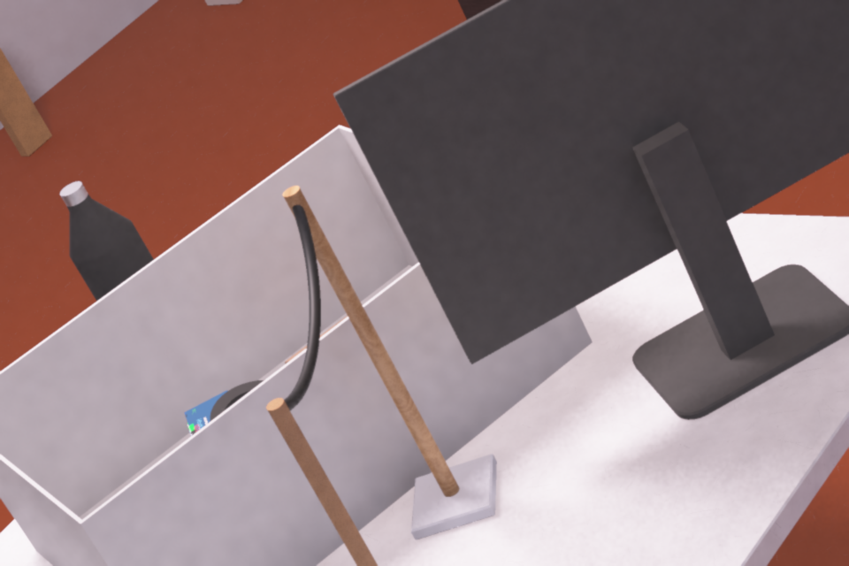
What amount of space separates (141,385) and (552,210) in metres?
0.663

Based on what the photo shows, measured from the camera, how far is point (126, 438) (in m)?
2.661

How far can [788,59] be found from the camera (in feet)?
7.368

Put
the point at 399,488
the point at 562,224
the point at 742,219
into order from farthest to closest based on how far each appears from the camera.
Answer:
the point at 742,219, the point at 399,488, the point at 562,224

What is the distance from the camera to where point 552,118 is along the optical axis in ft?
7.202

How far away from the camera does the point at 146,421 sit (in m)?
2.669

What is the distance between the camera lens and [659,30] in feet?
7.187

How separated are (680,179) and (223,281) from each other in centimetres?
68.5

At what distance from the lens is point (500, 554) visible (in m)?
2.248

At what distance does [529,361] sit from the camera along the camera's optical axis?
245.7 centimetres

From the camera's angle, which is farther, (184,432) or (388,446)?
(184,432)

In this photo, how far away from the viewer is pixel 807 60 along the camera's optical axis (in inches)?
88.69

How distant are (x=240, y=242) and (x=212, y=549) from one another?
0.509 metres

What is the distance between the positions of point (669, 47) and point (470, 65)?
0.686 ft

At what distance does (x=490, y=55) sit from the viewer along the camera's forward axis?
2149 mm

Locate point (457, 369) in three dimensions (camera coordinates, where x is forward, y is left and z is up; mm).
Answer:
(2406, -37, -95)

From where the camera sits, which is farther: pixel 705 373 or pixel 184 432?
pixel 184 432

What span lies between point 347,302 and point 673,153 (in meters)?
0.364

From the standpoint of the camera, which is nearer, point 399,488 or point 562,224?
point 562,224

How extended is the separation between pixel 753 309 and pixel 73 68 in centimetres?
372.0

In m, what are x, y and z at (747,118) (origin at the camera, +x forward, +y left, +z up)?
(2.259, -0.334, 0.170)

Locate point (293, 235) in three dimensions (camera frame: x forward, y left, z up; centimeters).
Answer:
(271.8, 16.3, 5.9)

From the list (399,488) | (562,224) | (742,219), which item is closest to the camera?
(562,224)
